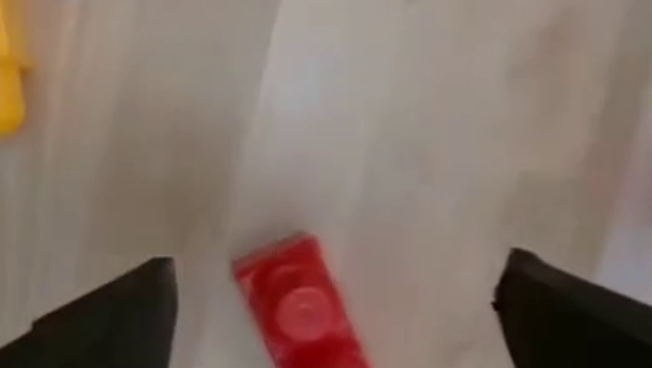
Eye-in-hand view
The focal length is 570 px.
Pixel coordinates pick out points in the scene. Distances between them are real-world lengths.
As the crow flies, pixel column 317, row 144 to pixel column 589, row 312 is fourteen centimetres.
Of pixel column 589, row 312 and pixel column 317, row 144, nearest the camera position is pixel column 589, row 312.
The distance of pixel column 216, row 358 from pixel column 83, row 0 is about thirteen centimetres.
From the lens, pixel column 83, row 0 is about nineteen centimetres away.
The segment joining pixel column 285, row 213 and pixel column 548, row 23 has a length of thirteen centimetres.
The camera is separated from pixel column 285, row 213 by twenty-one centimetres.
